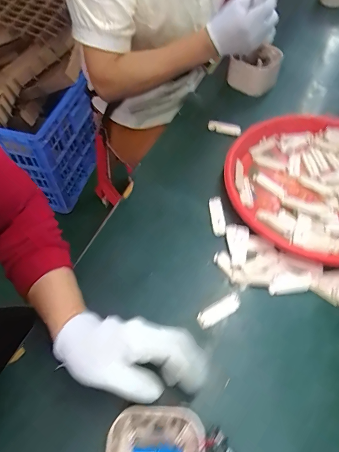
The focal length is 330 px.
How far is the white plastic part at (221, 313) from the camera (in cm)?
43.0
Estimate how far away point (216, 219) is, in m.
0.505
